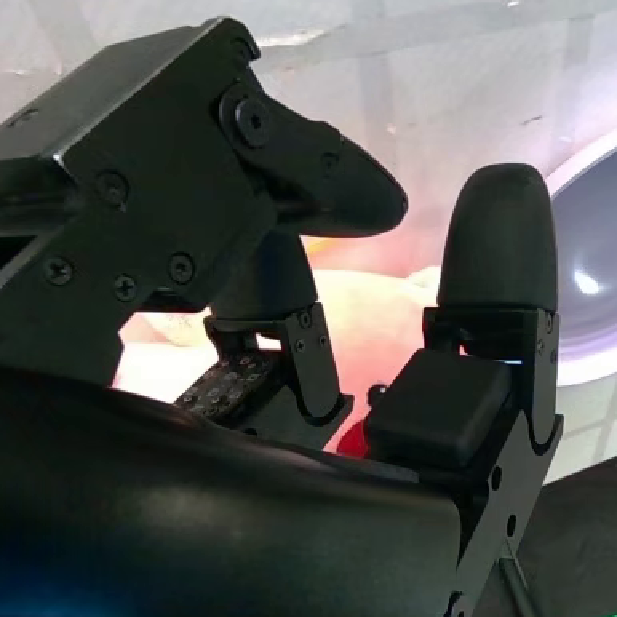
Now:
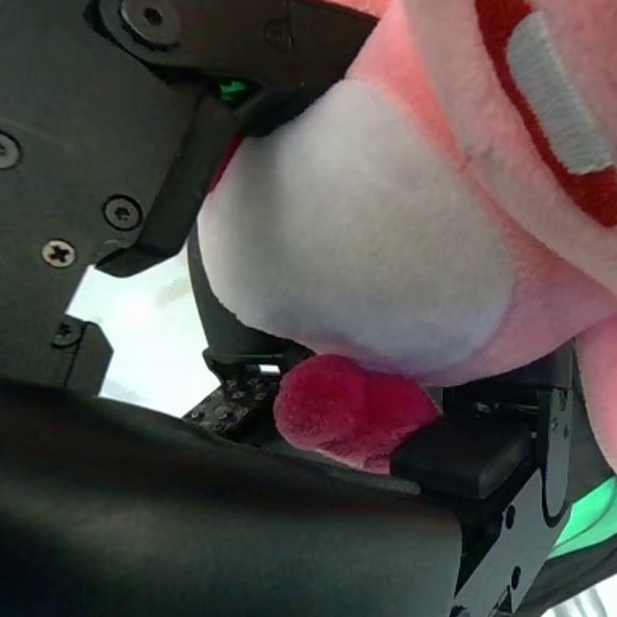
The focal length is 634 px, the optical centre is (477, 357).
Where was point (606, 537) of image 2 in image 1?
out of view
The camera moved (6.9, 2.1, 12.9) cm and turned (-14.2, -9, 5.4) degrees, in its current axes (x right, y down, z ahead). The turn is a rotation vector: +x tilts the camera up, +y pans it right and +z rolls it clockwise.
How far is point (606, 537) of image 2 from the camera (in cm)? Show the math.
In image 1: out of view, so can't triangulate
Depth ≈ 81.9 cm
